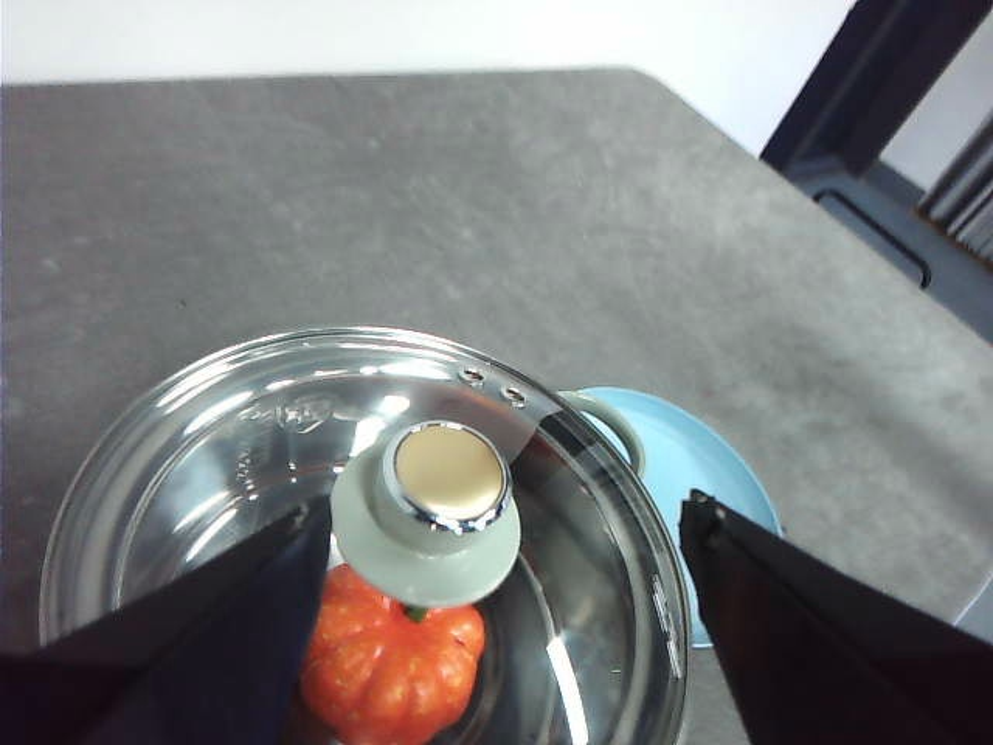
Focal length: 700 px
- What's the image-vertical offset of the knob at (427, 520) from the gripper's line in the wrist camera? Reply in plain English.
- The vertical component of the knob at (427, 520)'s offset from the gripper axis, in the wrist image, is 2.1 in down.
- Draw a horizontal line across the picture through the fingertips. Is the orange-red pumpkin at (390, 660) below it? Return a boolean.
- True.
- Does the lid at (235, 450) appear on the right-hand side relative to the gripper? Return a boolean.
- False
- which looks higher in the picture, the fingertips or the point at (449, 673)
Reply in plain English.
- In the picture, the fingertips appear higher than the point at (449, 673).
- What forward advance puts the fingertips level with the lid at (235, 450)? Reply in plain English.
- Only counting the approach direction, the lid at (235, 450) is forward of the fingertip plane by 6.9 in.
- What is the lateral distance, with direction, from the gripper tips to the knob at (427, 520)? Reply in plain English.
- The TCP must translate sideways to align with the knob at (427, 520), by 1.0 in to the left.
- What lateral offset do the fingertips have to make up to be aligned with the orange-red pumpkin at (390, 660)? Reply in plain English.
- To line the gripper up with the orange-red pumpkin at (390, 660), it needs to move 1.8 in to the left.
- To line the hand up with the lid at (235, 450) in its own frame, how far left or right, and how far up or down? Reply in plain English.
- To center the lid at (235, 450) on the tool axis, the gripper moves 4.9 in to the left and 2.9 in down.
